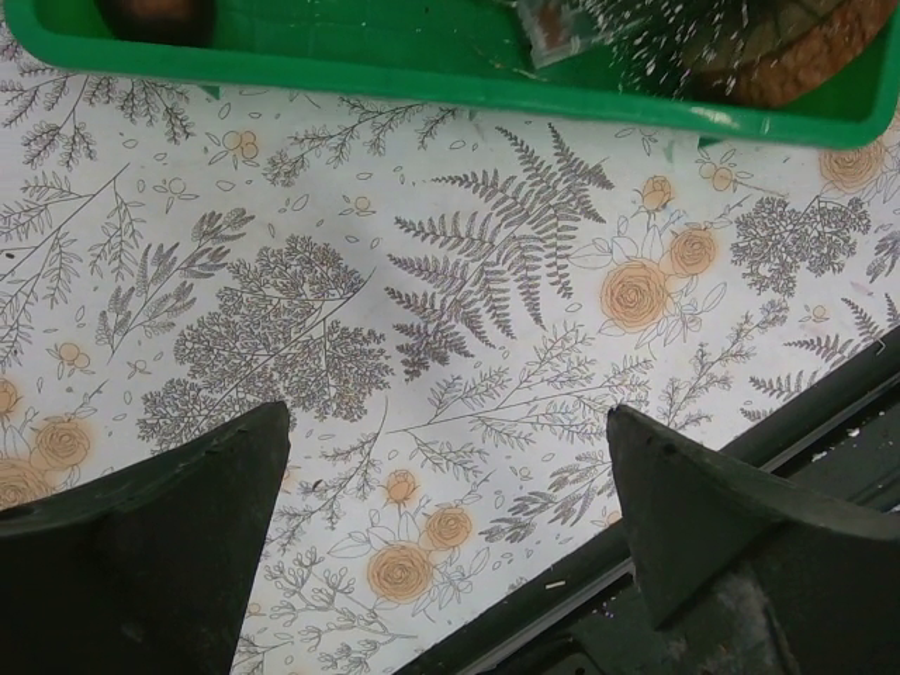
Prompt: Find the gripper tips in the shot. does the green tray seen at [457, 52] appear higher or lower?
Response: higher

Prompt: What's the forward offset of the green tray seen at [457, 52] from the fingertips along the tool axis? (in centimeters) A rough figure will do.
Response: 21

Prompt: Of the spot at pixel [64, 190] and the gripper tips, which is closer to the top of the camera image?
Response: the spot at pixel [64, 190]

